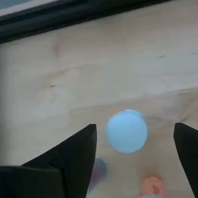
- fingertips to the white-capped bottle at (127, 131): 0.2 in.
